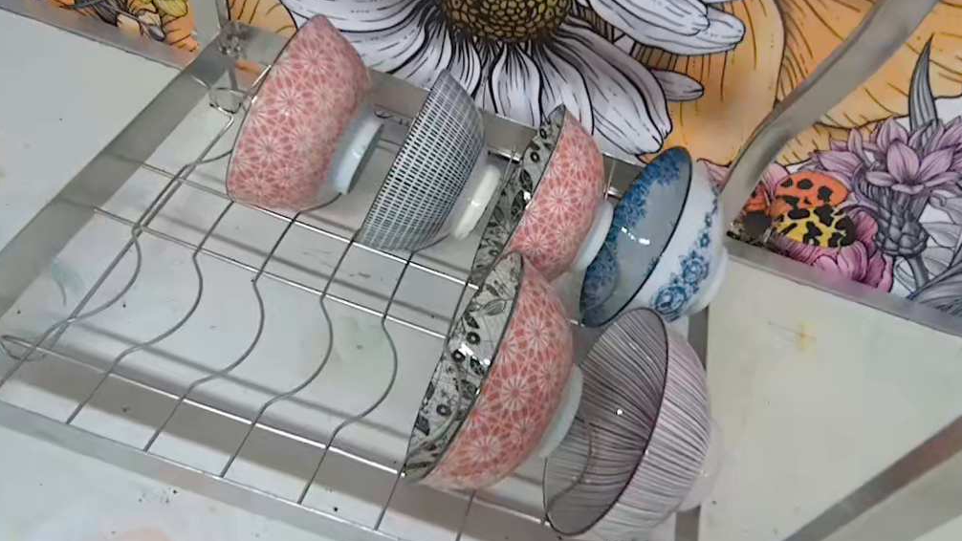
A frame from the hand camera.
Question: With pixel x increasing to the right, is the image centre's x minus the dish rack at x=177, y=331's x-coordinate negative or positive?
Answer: positive

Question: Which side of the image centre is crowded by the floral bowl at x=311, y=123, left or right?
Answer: left

